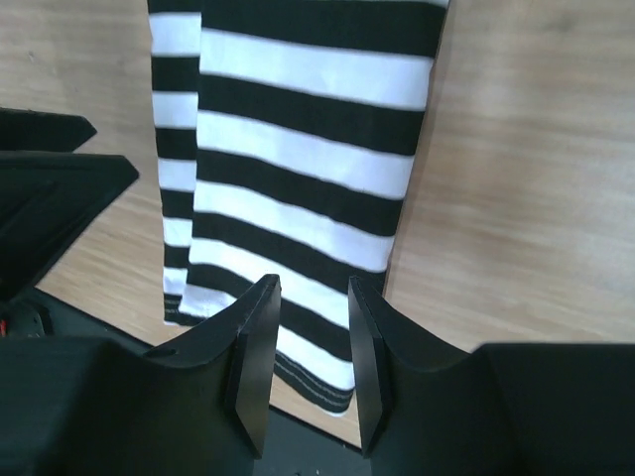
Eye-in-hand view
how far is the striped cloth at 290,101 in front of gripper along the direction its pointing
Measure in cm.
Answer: around 8.5 cm
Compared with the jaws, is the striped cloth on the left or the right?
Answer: left
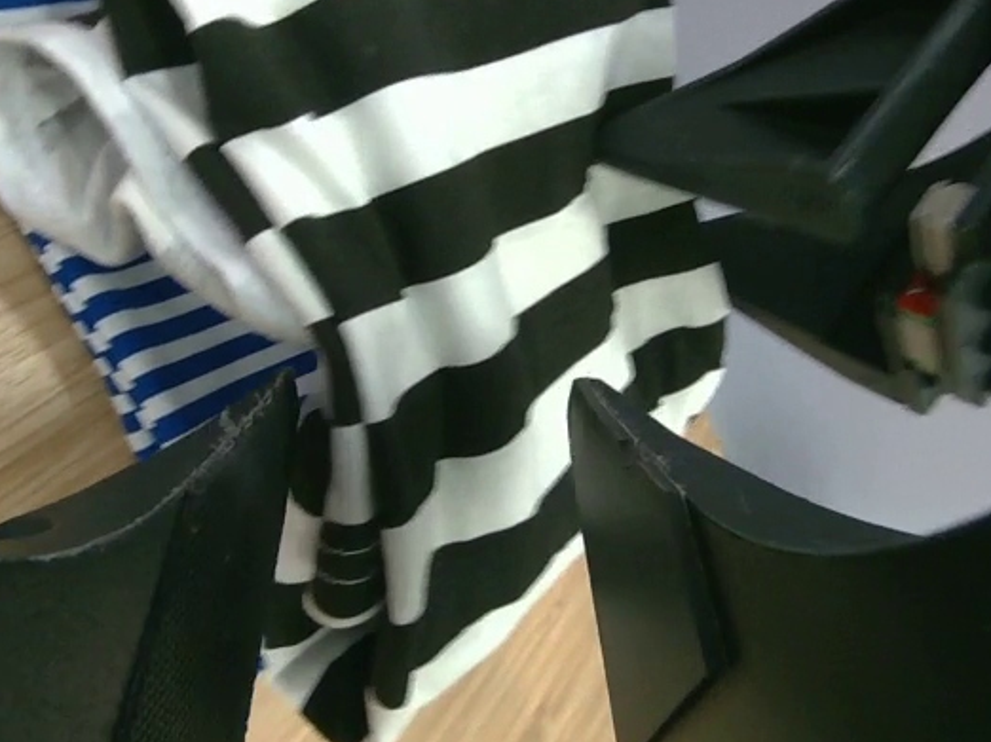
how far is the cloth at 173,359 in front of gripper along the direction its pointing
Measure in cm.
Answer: around 1.4 cm
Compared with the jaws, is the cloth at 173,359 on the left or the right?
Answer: left
